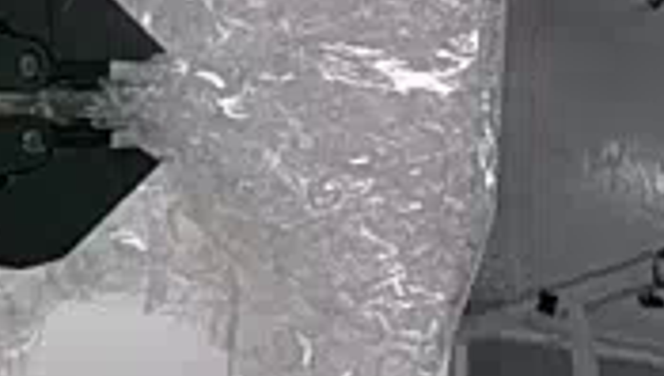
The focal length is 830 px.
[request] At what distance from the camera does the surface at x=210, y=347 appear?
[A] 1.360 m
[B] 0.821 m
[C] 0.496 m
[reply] C
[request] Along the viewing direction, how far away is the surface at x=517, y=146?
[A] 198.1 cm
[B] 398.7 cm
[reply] A
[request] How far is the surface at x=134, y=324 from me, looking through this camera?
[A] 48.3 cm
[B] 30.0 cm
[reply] A
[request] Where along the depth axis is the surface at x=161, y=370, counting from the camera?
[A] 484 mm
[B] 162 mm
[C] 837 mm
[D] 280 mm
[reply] A
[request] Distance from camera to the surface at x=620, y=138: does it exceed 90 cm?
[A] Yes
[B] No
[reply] A
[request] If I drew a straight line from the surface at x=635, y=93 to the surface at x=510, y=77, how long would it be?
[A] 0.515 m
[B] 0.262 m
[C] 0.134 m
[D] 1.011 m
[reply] A
